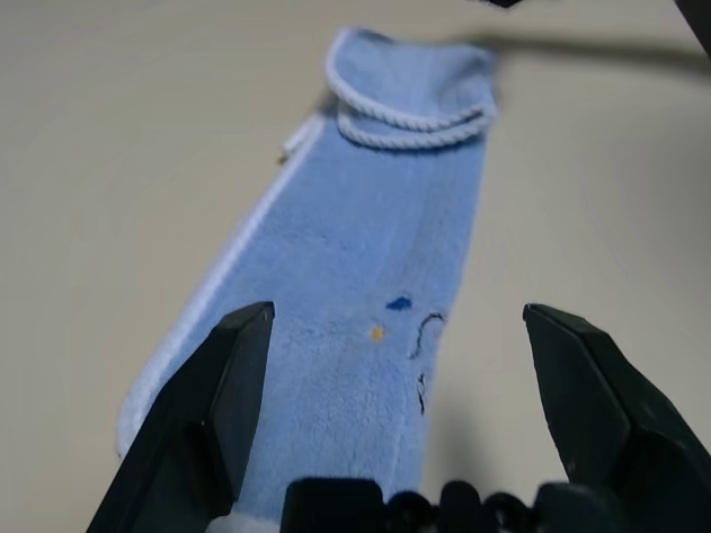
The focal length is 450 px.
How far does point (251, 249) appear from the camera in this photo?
0.225 m

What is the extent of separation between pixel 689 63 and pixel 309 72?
0.309 m

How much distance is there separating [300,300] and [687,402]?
0.537 ft

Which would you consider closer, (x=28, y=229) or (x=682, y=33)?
(x=28, y=229)

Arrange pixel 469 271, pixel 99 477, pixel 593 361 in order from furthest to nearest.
1. pixel 469 271
2. pixel 99 477
3. pixel 593 361

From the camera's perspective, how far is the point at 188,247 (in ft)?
0.761

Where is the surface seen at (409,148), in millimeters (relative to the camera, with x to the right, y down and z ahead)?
(34, -75, 282)

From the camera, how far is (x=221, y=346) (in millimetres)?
93

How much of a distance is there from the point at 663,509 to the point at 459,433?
0.101 metres

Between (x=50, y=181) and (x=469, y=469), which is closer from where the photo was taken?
(x=469, y=469)

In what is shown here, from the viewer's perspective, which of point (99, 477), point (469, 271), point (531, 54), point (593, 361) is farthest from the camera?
point (531, 54)

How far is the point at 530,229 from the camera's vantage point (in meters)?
0.239

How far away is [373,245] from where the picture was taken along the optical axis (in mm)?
229

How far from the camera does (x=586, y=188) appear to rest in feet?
0.853

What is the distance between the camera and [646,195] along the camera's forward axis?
10.04 inches

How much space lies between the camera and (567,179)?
266 millimetres

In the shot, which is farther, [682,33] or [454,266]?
[682,33]

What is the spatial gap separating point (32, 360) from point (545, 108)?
0.341 metres

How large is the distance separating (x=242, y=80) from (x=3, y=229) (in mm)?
198

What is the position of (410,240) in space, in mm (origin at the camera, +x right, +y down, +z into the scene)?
(29, -13, 232)

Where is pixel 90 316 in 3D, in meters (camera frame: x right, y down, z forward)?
(-0.122, 0.023, 0.204)

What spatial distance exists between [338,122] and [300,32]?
17.9 cm

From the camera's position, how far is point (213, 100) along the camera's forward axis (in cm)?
33.4
